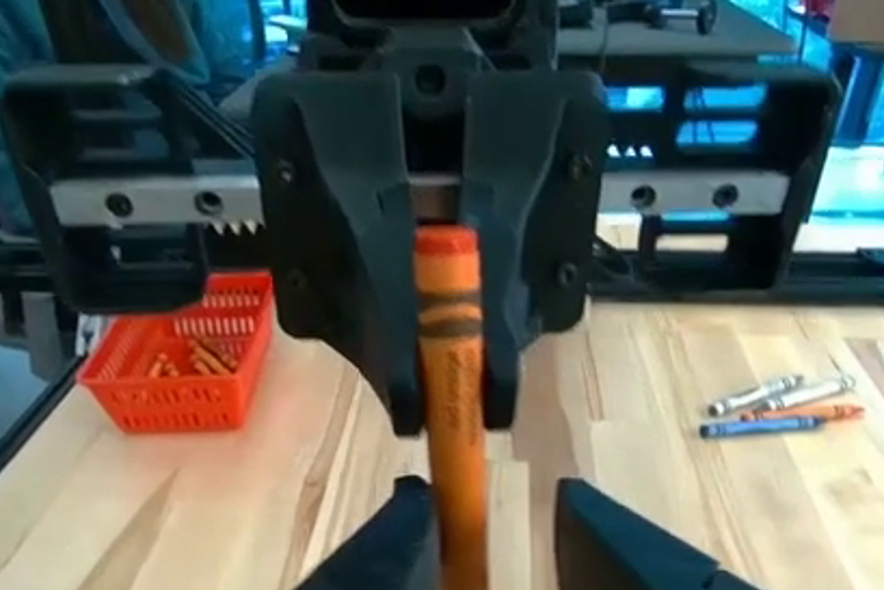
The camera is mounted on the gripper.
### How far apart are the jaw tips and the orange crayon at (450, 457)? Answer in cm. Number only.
1.5

